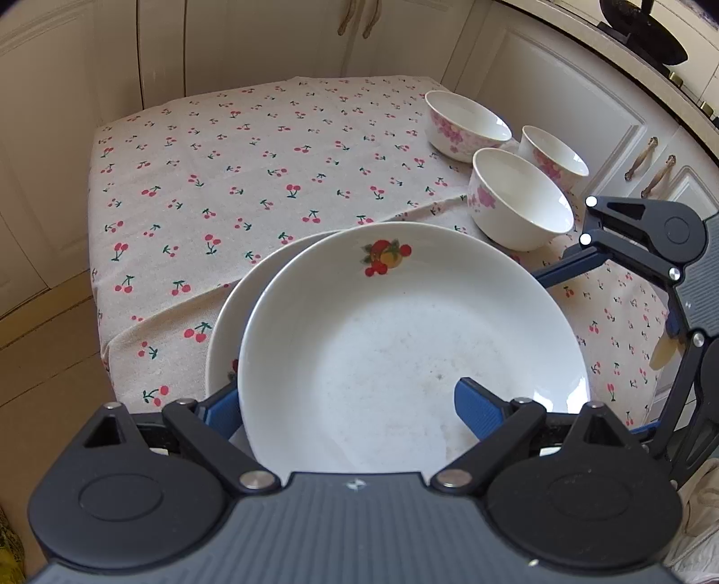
From where the camera stands, is the white plate at pixel (404, 341) or the table at pixel (224, 179) closer?
1) the table
2) the white plate
-> 2
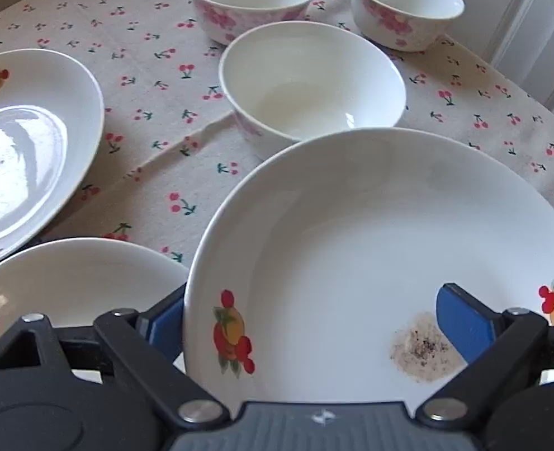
From where the camera stands, is the point at (467, 208) or the cherry-print tablecloth at pixel (148, 48) closer?
1) the cherry-print tablecloth at pixel (148, 48)
2) the point at (467, 208)
-> 2
